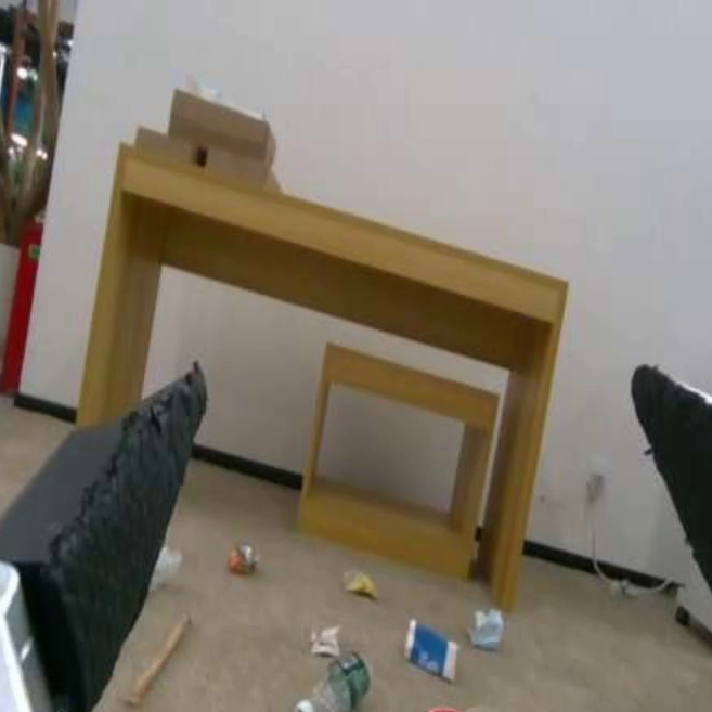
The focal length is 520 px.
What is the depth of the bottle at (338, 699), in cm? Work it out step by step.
Actual size ≈ 7.3 cm
Opposite edges: (319, 683), (352, 710)
Apparent size = √((352 − 319)² + (710 − 683)²) = 43 px
Depth = focal length × actual size ÷ apparent size = 520 × 7.3 ÷ 43 = 88.3 cm
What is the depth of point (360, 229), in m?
1.577
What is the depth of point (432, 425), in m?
2.244
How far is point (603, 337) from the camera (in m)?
2.254
